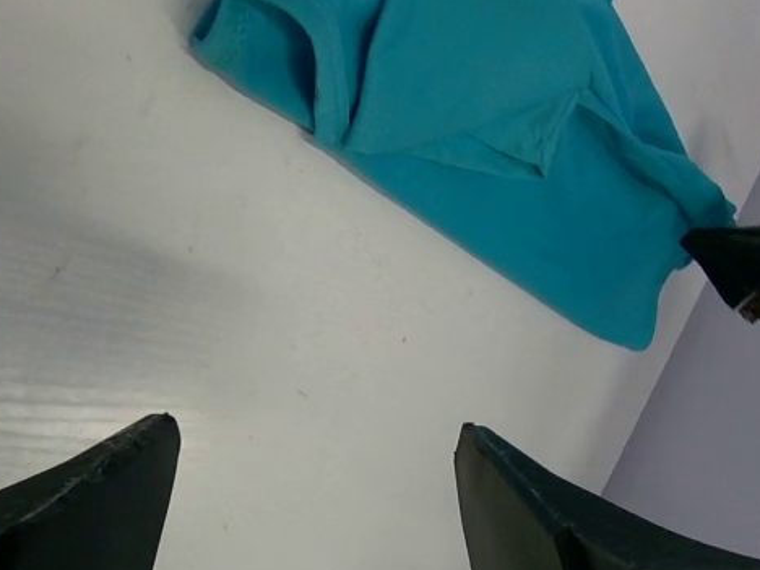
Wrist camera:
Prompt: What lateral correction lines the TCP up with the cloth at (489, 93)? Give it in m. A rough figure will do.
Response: right by 0.07m

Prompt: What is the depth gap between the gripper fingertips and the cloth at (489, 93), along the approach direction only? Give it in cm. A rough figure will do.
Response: 19cm

